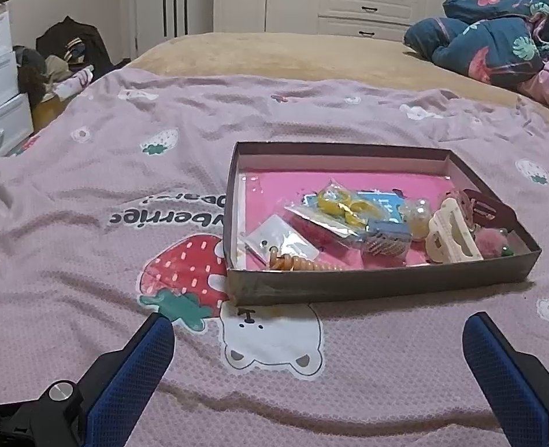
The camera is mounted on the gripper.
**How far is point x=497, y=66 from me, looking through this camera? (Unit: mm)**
About 1016 mm from the camera.

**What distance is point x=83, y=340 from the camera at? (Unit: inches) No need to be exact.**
9 in or so.

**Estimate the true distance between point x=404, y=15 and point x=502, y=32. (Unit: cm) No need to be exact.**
Somewhere around 166 cm.

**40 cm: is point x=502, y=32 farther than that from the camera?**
Yes.

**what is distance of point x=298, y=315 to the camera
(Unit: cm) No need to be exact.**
About 27 cm from the camera.

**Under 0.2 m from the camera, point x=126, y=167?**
No.

